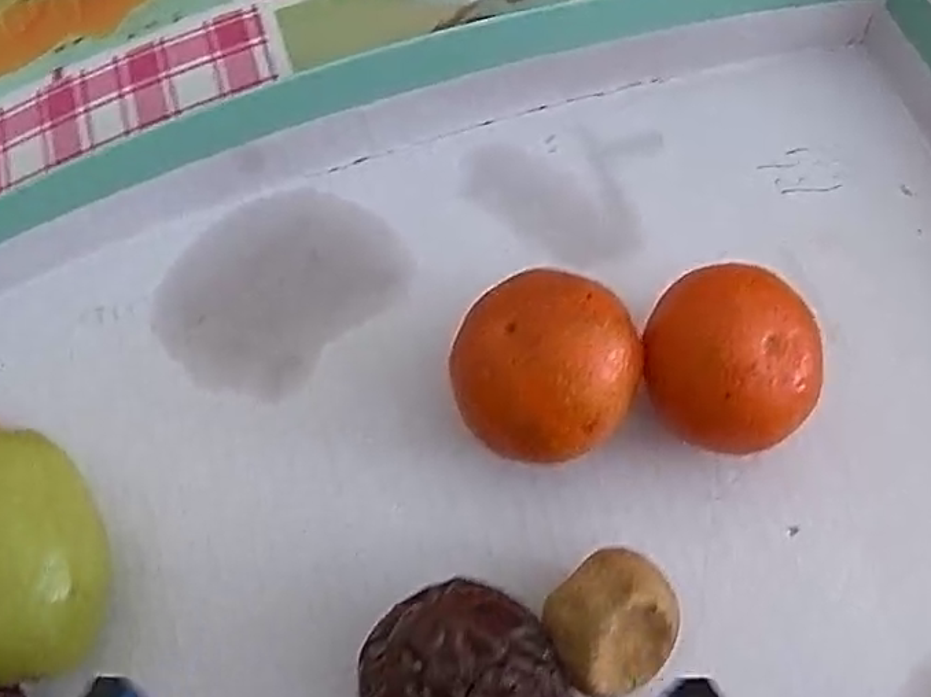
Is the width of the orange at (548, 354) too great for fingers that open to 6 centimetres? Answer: no
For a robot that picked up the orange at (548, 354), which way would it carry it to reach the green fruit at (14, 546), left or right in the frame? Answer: left
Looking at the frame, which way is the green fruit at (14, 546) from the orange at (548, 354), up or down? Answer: down
